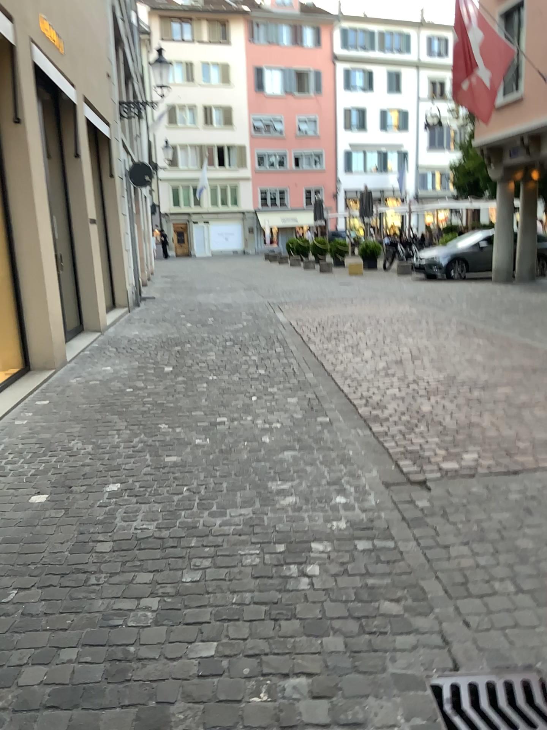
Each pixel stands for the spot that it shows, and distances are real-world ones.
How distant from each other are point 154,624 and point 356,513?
1215mm

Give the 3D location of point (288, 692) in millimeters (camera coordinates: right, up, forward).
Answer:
(46, -1002, 1814)

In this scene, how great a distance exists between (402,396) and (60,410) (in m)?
2.75

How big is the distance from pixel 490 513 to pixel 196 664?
1650mm

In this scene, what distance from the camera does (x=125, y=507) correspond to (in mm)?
3131

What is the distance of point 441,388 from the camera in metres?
4.93

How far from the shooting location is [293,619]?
7.12ft

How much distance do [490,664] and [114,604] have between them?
133cm

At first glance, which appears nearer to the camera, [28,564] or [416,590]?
[416,590]

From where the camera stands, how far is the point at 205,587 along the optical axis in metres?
2.38

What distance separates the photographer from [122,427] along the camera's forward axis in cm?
445

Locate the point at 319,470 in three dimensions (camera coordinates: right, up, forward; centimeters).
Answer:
(28, -67, 360)

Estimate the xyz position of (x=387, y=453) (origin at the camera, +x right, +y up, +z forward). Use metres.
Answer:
(0.73, -0.61, 3.88)

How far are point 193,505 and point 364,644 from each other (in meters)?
1.34

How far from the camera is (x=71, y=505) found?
3184 millimetres

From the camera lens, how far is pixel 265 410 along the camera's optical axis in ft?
15.5

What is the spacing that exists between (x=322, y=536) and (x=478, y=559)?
682 millimetres

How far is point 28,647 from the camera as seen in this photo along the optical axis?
6.68ft

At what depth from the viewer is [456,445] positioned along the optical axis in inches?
156
